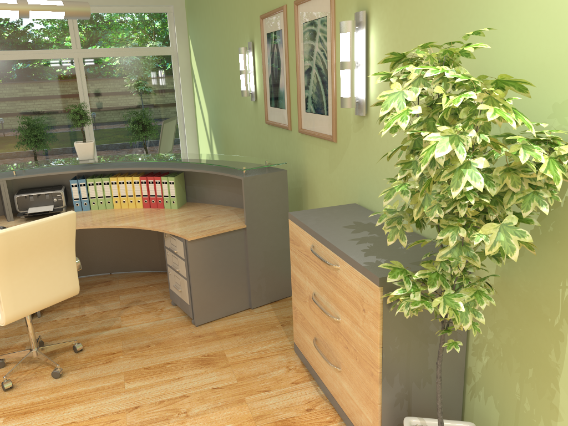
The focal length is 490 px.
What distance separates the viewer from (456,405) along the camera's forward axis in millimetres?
2363

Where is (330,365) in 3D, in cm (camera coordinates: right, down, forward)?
(25, 81, 261)

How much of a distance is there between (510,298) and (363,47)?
159cm

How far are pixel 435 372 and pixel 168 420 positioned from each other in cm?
145

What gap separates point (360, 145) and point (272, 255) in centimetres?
129

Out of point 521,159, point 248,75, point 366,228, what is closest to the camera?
point 521,159

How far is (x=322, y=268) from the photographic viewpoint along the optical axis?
2.62 meters

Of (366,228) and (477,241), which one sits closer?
(477,241)

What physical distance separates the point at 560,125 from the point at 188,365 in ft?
8.32

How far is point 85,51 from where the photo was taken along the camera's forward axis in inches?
323

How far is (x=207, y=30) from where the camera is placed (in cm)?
694

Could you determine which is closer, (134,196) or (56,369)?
(56,369)

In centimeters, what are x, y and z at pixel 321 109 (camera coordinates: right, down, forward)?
(27, -74, 354)

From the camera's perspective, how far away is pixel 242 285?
152 inches

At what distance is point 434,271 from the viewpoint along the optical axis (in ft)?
5.77

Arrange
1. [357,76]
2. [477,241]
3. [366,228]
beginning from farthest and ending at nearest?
[357,76] → [366,228] → [477,241]

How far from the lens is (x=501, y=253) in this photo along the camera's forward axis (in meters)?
1.71

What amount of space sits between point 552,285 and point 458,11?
117 centimetres

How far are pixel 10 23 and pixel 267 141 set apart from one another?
5.57 meters

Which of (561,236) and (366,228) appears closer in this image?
(561,236)

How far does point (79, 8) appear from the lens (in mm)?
3546

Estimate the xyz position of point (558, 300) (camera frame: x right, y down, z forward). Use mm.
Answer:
(991, 315, 1773)

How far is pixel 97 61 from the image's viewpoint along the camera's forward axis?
328 inches
